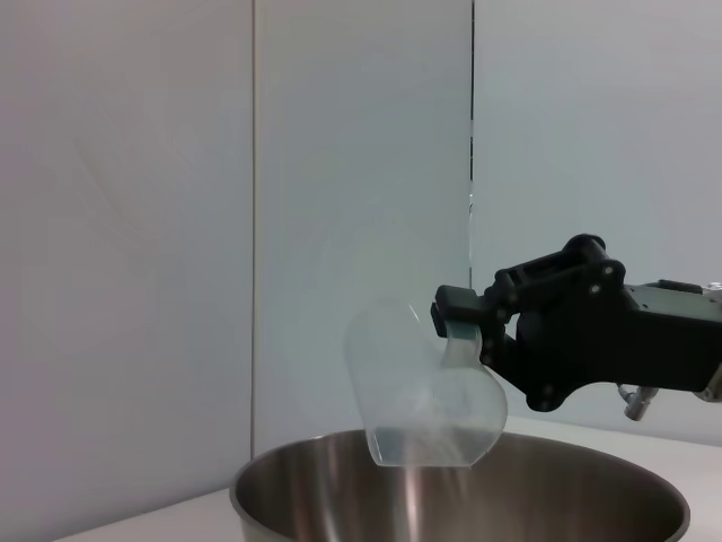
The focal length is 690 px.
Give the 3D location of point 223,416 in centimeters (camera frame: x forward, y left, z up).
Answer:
(63.1, 11.8, -13.0)

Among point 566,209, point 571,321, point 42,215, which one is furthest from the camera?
point 566,209

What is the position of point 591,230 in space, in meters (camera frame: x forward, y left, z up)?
(0.855, -0.295, 0.053)

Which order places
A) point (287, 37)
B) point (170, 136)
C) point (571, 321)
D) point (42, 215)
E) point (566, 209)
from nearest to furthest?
point (571, 321), point (42, 215), point (170, 136), point (287, 37), point (566, 209)

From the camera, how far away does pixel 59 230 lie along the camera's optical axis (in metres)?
0.51

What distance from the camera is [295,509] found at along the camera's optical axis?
386 mm

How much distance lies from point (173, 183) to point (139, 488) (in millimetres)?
254

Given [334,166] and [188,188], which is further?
[334,166]

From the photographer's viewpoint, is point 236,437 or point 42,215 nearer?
point 42,215

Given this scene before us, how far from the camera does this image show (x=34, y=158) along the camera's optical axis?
0.50 meters

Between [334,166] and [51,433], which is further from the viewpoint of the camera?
[334,166]

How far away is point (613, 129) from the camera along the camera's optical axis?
838 mm

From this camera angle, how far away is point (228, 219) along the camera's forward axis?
2.076 ft

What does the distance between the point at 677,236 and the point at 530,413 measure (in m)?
0.29

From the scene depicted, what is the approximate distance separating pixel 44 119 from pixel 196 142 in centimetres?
13.5

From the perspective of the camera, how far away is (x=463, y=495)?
0.43 metres

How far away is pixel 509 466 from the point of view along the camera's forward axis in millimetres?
429

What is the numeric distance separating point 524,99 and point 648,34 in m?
0.16

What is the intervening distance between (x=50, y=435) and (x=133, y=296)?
120 millimetres

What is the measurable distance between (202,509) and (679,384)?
1.261 ft

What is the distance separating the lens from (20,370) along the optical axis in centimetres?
49.2

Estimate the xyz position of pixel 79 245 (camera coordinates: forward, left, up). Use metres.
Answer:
(0.523, 0.207, 0.021)

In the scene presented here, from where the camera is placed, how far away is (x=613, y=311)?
32.6 centimetres
